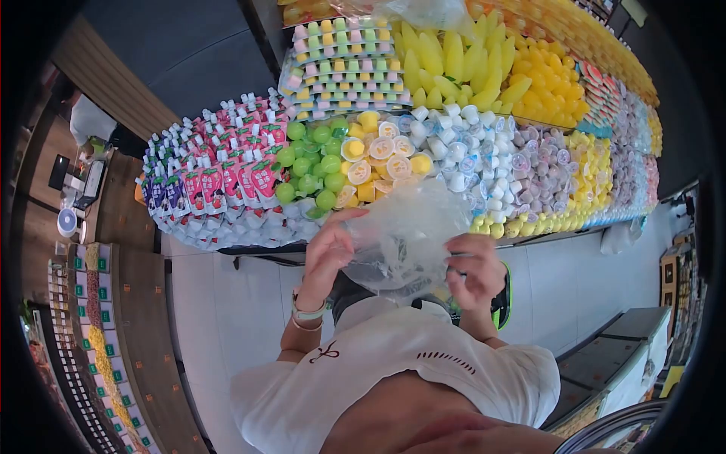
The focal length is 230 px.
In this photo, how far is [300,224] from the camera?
537 mm

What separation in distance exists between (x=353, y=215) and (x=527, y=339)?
1811mm

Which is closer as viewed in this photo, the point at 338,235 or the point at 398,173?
the point at 338,235

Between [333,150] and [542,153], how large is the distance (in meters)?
0.599

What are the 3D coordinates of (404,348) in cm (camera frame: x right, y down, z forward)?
(5.5, 16.2, 26.6)

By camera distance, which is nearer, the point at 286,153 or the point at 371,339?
the point at 371,339

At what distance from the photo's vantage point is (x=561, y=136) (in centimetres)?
50.2

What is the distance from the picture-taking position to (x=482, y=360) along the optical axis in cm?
22.1

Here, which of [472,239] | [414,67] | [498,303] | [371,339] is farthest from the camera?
[498,303]

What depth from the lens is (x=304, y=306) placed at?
0.321 m

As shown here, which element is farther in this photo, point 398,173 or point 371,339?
point 398,173

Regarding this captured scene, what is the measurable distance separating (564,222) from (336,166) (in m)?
0.797

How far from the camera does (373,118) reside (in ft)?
1.652

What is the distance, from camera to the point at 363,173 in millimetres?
510

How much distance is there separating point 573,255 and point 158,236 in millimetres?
3824

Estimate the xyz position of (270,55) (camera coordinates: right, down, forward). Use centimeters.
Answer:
(-20.9, -38.3, 39.4)

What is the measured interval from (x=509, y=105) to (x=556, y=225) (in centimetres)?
45.9

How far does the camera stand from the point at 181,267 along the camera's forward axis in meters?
1.480

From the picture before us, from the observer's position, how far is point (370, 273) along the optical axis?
29.1 centimetres

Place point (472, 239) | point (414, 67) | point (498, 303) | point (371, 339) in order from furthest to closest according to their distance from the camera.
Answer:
point (498, 303)
point (414, 67)
point (371, 339)
point (472, 239)

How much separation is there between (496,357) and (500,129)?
1.716 ft

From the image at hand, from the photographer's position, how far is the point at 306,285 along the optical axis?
301 millimetres

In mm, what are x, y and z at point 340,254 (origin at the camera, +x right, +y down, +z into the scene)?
(-26, 38, 281)
